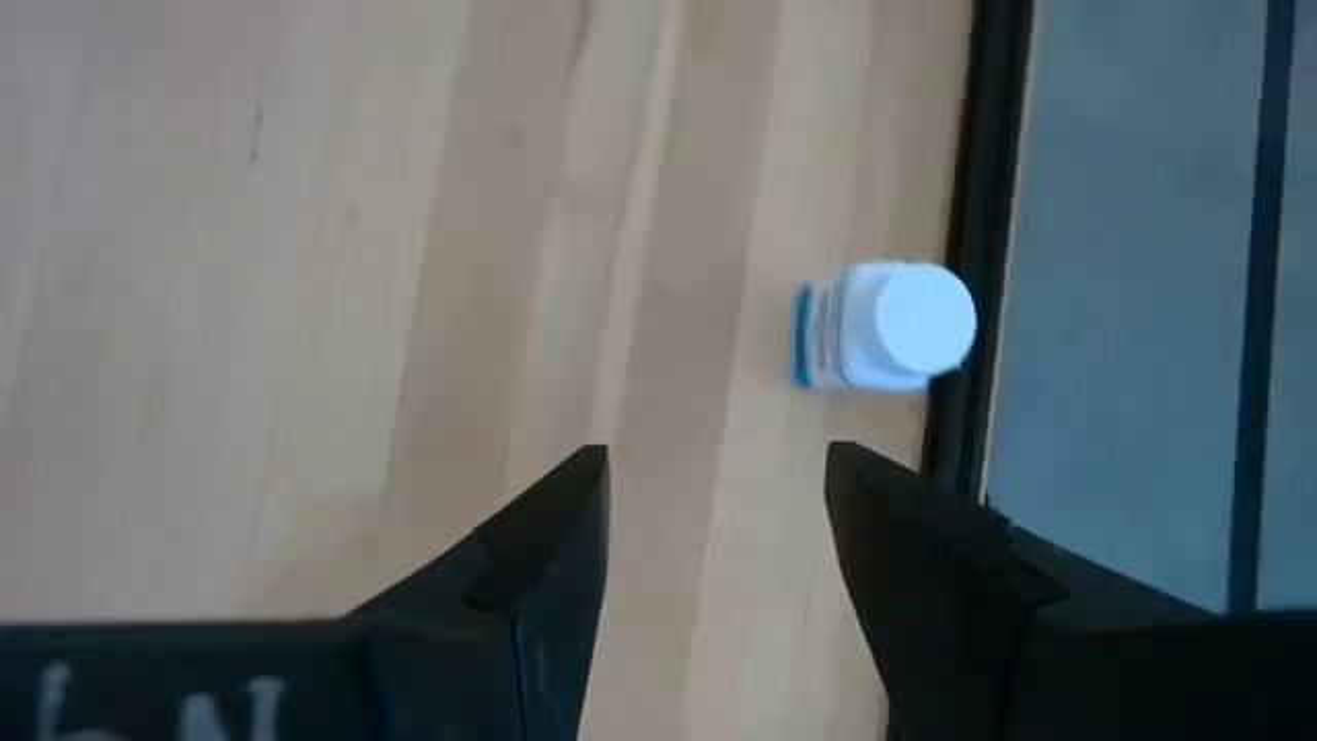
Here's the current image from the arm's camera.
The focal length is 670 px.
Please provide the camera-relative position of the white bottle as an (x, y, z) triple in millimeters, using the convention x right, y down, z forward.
79, -13, 234
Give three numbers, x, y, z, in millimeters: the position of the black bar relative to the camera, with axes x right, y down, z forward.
156, -66, 320
